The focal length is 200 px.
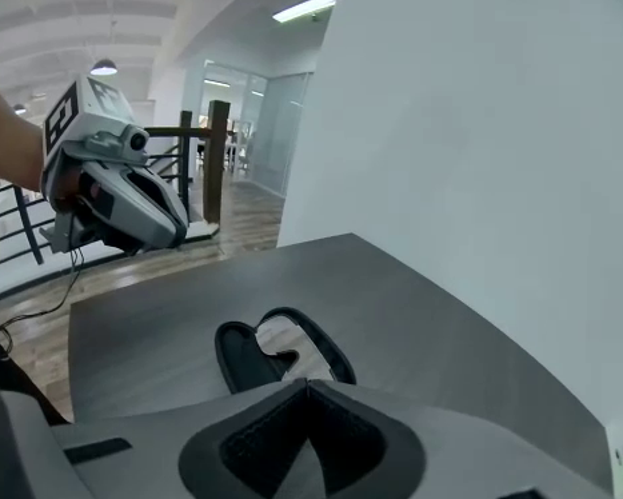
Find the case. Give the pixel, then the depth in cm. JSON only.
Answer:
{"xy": [239, 355], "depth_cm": 20.7}

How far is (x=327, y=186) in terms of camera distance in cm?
78.2

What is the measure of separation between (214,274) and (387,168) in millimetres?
577

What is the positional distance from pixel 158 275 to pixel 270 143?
3.432 metres

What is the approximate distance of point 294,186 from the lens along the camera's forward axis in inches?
35.66

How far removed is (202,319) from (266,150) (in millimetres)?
4313

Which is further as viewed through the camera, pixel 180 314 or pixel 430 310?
pixel 430 310

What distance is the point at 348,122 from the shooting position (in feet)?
2.178

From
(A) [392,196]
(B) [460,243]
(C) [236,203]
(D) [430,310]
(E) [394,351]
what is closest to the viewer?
(E) [394,351]

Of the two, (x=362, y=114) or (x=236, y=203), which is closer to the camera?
(x=362, y=114)

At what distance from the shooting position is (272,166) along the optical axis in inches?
152.78

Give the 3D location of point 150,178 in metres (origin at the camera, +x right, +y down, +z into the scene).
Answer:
(-0.161, -0.078, 0.169)

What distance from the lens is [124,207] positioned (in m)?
0.106

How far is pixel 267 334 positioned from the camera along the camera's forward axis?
0.236 metres

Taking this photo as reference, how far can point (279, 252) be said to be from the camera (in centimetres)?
47.5

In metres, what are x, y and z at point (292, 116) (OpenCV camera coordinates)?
(-0.315, -2.362, 3.313)

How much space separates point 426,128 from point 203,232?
1928 mm

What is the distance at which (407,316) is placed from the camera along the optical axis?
0.381m
